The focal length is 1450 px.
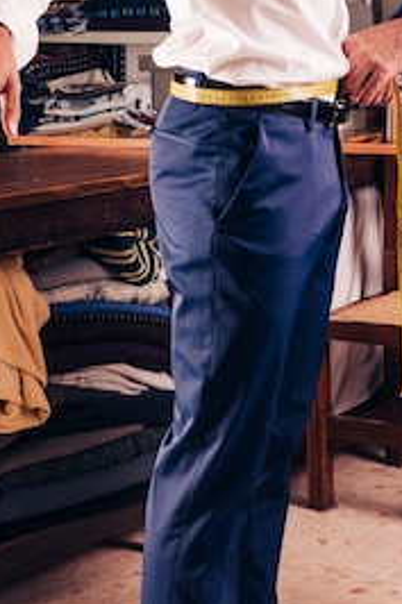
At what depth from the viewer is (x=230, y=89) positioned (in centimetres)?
195

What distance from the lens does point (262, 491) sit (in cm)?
223

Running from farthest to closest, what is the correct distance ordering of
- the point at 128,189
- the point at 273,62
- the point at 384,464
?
the point at 384,464, the point at 128,189, the point at 273,62

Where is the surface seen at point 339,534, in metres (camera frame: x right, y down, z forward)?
(0.32, 0.53, 3.34)

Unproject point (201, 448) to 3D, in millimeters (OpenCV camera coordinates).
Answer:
(1, 200, 2022)

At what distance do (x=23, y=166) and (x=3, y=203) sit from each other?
49cm

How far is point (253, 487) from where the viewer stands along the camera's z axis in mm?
2130

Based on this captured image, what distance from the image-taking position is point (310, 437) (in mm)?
3477

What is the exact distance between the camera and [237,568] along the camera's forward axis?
225 cm

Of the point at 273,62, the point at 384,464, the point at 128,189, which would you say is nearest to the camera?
the point at 273,62

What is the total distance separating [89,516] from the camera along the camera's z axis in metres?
3.04

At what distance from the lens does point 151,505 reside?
2089 millimetres

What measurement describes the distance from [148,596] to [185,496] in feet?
0.51

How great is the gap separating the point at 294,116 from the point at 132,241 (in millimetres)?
1209

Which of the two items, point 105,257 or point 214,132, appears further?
point 105,257

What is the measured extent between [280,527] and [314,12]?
82 cm

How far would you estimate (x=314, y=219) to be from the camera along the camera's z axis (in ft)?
6.70

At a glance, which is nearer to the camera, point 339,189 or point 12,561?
point 339,189

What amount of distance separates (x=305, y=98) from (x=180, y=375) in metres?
0.42

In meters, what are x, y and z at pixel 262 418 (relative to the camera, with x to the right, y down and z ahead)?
(0.09, 0.16, 2.03)

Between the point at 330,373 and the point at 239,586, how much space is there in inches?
55.3

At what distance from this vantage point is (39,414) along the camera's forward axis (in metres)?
2.78

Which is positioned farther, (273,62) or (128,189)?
(128,189)
